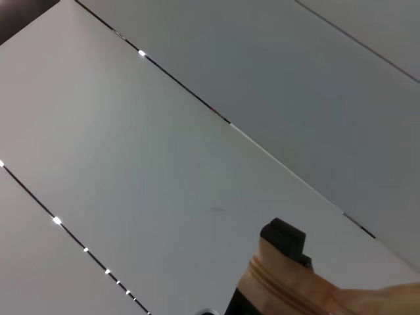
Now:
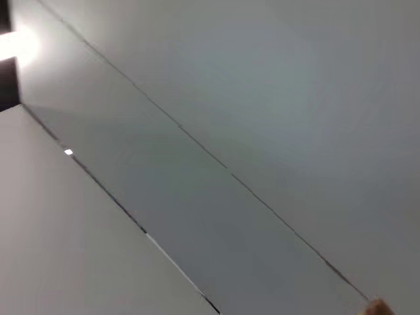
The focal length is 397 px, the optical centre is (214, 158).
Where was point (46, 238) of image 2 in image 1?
[122, 138]
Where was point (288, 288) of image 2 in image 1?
[410, 162]
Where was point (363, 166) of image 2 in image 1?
out of view
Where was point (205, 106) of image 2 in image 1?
out of view
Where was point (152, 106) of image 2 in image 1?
out of view
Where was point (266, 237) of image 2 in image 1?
[378, 101]
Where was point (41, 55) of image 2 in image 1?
out of view
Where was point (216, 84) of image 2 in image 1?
out of view
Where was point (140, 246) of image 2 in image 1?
[222, 135]
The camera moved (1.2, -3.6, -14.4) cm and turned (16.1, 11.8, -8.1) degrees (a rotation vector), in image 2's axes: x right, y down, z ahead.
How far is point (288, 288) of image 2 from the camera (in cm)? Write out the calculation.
In image 1: (410, 162)
Lens distortion: small
Without the rotation = (410, 162) rotated by (-16.1, -11.8, 8.1) degrees = (313, 294)
Disparity in x = 313 - 288 = 25 px
Pixels from centre = 313 - 214 = 99 px
Depth = (focal length * move right - pixels from centre * move ahead) / disparity = (397 * 1.2 - 99 * (-14.4)) / 25 = (476.4 - (-1425.6)) / 25 = 1902 / 25 = 76.1 cm
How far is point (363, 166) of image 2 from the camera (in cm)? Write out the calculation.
In image 1: out of view, so can't triangulate
Depth ≈ 51.6 cm
